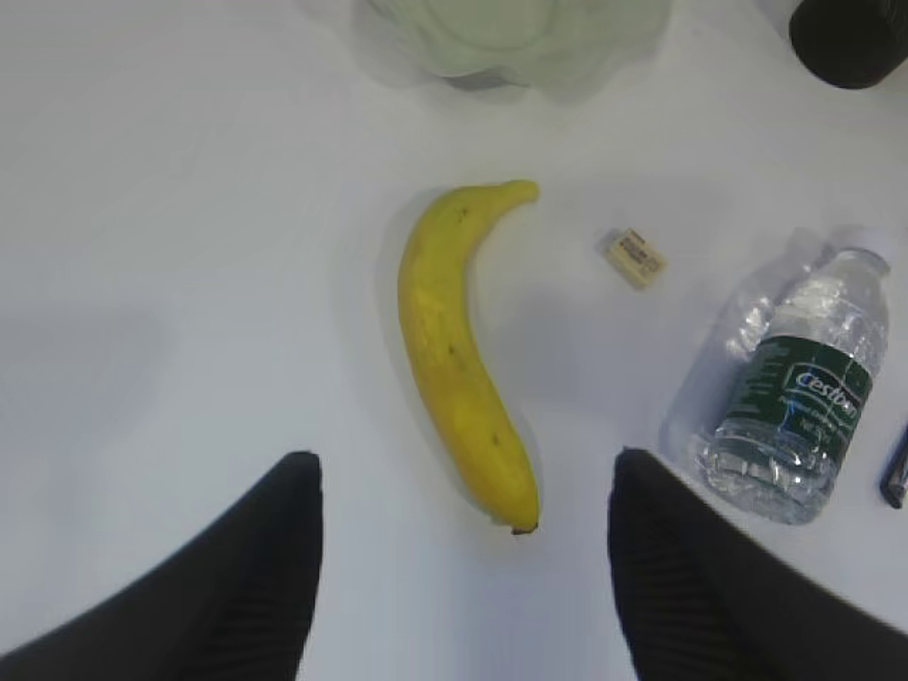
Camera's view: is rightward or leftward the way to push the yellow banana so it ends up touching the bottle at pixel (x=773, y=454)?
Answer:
Rightward.
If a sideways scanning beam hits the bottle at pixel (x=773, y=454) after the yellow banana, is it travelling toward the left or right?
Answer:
Right.
